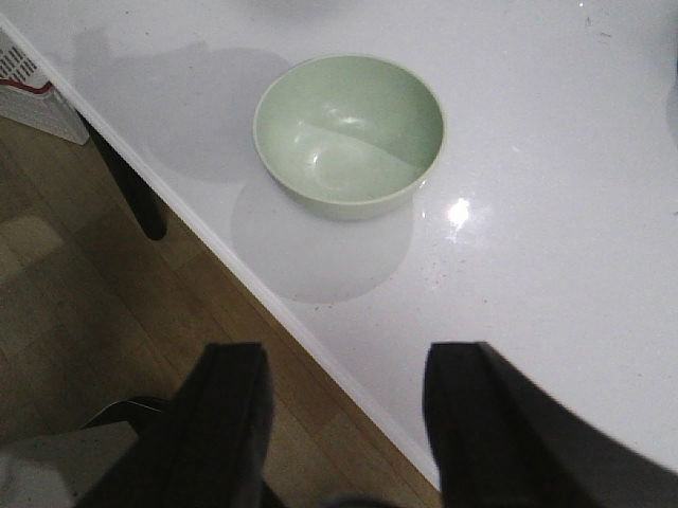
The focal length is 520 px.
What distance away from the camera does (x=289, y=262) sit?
0.378 metres

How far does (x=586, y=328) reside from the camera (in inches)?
14.04

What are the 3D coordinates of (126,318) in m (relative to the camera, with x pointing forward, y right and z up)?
(1.140, -0.454, -0.166)

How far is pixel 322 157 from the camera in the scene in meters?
0.421

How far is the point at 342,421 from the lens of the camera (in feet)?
3.391

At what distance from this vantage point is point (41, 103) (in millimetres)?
1188

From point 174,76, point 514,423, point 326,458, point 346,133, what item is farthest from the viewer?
point 326,458

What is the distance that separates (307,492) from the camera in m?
0.977

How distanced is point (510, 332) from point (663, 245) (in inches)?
5.53

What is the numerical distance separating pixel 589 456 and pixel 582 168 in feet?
1.283

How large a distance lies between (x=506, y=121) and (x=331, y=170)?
0.515 feet

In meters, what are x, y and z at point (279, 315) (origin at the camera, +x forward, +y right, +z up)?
(0.361, -0.039, -0.051)

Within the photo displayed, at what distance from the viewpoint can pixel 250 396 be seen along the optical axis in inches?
3.64

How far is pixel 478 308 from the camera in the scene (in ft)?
1.189

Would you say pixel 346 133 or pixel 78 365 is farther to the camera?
pixel 78 365

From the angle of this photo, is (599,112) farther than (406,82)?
Yes

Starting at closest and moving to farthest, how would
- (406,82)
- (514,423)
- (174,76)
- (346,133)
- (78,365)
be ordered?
1. (514,423)
2. (406,82)
3. (346,133)
4. (174,76)
5. (78,365)

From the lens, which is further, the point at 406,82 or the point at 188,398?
the point at 406,82

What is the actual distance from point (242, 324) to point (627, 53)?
0.877 m

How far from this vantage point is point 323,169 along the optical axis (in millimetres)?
414

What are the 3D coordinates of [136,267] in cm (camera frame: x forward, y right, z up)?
(119.6, -45.5, -5.8)

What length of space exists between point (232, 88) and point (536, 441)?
0.429 meters
